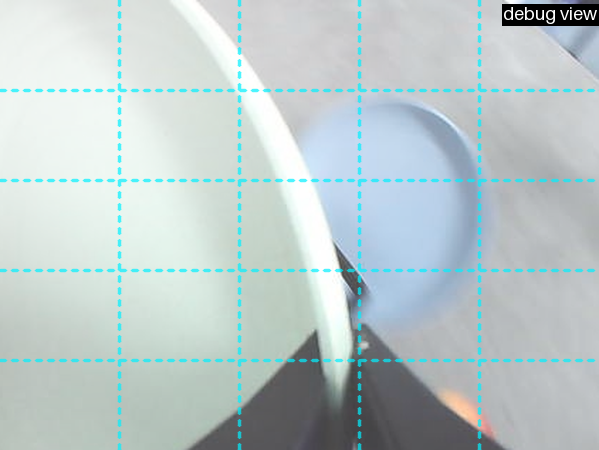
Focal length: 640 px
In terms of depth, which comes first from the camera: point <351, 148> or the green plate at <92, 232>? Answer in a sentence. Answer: The nearer to the camera, of point <351, 148> and the green plate at <92, 232>, is the green plate at <92, 232>.
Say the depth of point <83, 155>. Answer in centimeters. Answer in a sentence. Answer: Seen from the camera, point <83, 155> lies at a depth of 19.2 cm.
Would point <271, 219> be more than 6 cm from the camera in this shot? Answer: Yes
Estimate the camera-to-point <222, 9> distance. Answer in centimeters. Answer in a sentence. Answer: Point <222, 9> has a depth from the camera of 80.0 cm.
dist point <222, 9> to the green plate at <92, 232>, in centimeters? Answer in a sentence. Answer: The distance of point <222, 9> from the green plate at <92, 232> is about 66.4 cm.
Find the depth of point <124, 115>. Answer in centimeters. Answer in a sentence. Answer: The distance between the lens and point <124, 115> is 18.0 cm.
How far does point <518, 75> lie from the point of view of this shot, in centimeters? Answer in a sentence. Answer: Point <518, 75> lies at roughly 86.7 cm from the camera.
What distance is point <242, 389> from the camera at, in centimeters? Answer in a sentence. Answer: The camera is separated from point <242, 389> by 17.0 cm.
